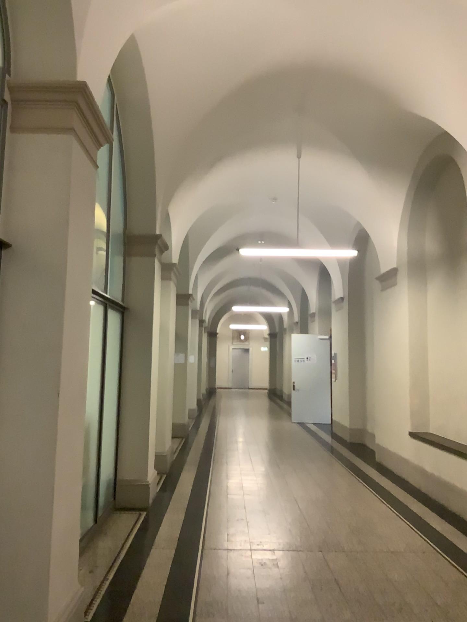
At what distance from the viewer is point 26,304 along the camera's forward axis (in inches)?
106

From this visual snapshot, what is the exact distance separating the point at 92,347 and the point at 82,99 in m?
2.49

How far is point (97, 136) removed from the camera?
3.08 metres

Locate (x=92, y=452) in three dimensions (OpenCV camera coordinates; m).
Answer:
(-1.25, 1.32, 4.64)

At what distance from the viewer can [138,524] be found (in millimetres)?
4793

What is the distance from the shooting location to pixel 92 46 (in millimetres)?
2898

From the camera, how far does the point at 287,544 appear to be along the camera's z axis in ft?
14.6

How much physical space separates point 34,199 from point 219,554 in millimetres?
3103

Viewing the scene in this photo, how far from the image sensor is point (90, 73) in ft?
9.51

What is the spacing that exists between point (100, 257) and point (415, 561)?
368 cm

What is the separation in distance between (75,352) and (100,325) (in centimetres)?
215

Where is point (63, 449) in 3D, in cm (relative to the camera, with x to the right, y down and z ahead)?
(-86, 74, 264)

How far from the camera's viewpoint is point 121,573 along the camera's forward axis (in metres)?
3.81

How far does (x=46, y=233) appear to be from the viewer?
2.71 m

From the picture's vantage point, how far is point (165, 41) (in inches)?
182

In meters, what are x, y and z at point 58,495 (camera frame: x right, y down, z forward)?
(-0.87, 0.96, 2.60)

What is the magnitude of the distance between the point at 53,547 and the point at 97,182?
2109mm
